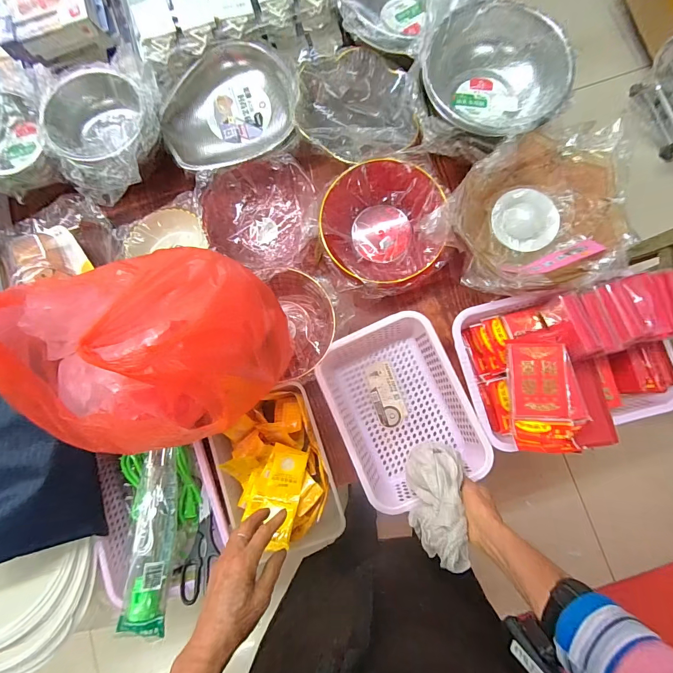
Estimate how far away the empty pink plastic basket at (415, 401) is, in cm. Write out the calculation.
Edges: (333, 342), (410, 509)
Actual span ≈ 33.9 cm
Apparent span = √((410 - 333)² + (509 - 342)²) = 184 px
Focal length ≈ 350 px
Depth = focal length × actual span / apparent span = 350 × 33.9 / 184 = 64.5 cm
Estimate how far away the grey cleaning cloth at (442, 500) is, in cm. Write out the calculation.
Edges: (433, 442), (442, 568)
Actual span ≈ 19.5 cm
Apparent span = √((442 - 433)² + (568 - 442)²) = 126 px
Depth = focal length × actual span / apparent span = 350 × 19.5 / 126 = 54.2 cm
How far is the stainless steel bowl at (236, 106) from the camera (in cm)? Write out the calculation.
Edges: (163, 107), (296, 107)
Actual span ≈ 27.5 cm
Apparent span = 296 - 163 = 133 px
Depth = focal length × actual span / apparent span = 350 × 27.5 / 133 = 72.4 cm
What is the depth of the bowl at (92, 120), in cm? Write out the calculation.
Edges: (41, 114), (142, 114)
Actual span ≈ 19.6 cm
Apparent span = 142 - 41 = 101 px
Depth = focal length × actual span / apparent span = 350 × 19.6 / 101 = 67.9 cm
